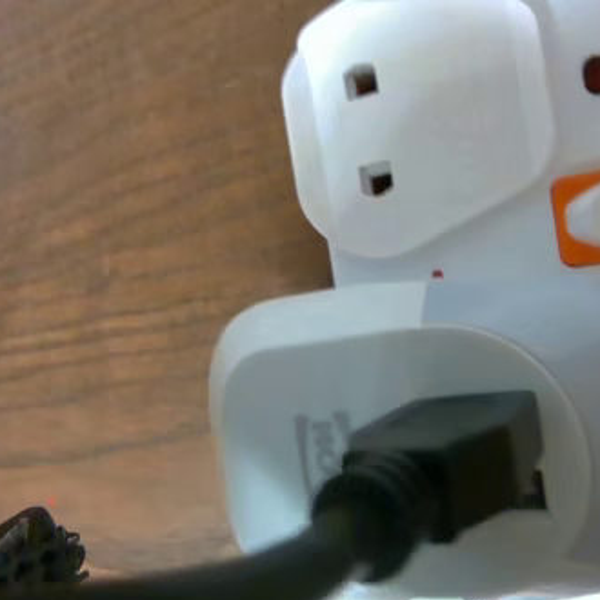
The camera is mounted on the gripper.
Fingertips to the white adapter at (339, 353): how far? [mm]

Roughly 33mm

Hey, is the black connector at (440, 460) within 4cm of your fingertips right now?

No

